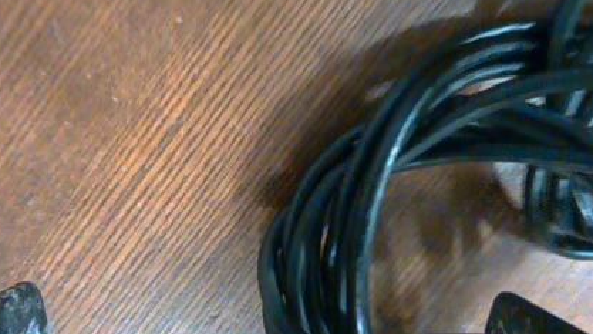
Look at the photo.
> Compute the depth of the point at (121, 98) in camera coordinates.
Roughly 0.124 m.
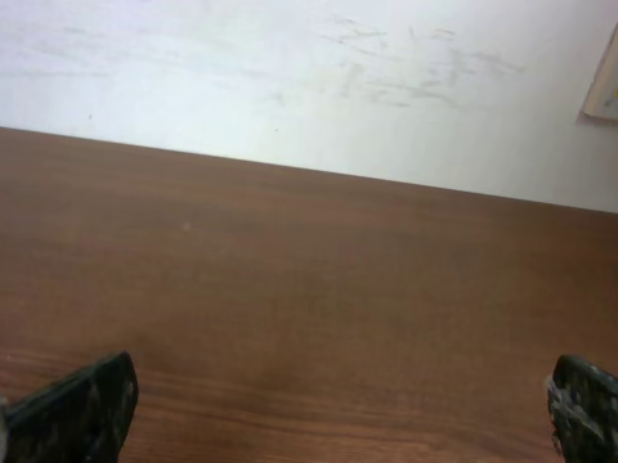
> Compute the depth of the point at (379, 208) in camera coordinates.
Roughly 0.540 m.
